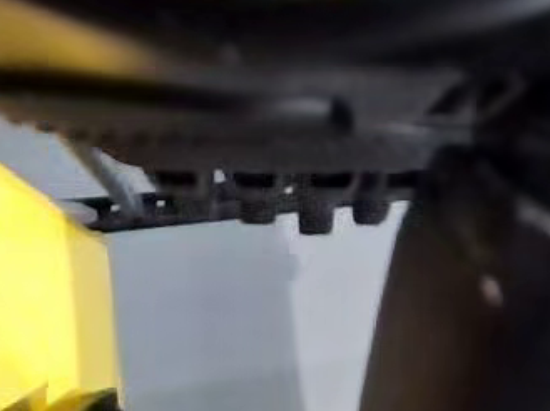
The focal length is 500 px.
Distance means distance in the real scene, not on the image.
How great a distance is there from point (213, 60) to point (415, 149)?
25 mm

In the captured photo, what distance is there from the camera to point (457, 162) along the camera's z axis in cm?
5.5

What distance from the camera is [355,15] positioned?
0.147ft

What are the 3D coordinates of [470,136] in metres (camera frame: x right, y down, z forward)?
(0.021, -0.007, 0.056)

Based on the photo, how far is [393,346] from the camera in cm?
6.2

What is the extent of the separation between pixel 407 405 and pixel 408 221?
23 millimetres

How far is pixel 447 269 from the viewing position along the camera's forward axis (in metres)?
0.053

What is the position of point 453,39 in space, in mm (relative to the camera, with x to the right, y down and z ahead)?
(16, -14, 46)

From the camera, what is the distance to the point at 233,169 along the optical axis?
67 mm

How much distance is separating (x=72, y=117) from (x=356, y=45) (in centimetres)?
3.0

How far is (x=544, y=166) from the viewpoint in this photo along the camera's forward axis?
5.1cm

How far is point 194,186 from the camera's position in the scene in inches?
2.97

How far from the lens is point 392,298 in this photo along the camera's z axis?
0.064 metres

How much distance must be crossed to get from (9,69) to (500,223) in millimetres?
48

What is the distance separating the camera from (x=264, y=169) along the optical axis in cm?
6.6

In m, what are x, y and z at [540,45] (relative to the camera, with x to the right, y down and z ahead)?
(0.024, -0.014, 0.048)

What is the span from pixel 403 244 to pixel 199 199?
0.120 ft
